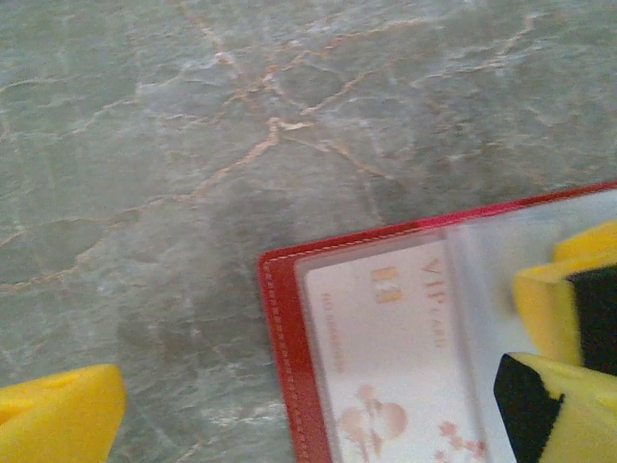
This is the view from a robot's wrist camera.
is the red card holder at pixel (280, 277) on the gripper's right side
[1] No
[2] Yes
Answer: 1
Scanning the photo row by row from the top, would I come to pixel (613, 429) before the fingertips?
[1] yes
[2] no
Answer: 2
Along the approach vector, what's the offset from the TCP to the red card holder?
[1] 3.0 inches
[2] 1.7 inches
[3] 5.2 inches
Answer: 2
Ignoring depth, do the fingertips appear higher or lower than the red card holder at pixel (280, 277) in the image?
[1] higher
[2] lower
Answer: 2
